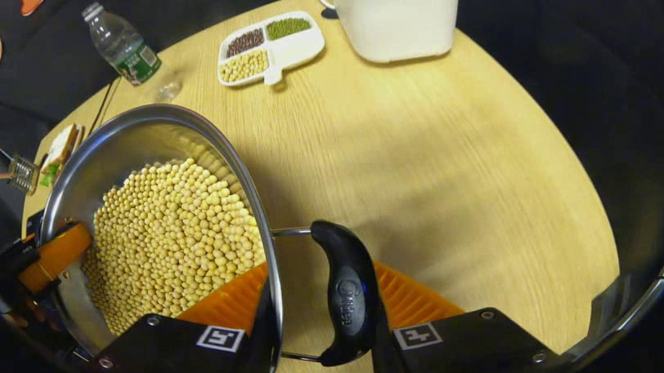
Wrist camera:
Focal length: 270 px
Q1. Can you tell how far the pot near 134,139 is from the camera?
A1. Approximately 193 millimeters.

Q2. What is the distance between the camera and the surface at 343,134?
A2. Approximately 246 millimeters.

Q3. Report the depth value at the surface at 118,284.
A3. Approximately 181 millimeters.

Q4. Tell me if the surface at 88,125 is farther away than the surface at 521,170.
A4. Yes.

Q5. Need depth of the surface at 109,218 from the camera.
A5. Approximately 211 millimeters.

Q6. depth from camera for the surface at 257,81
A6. Approximately 305 millimeters.

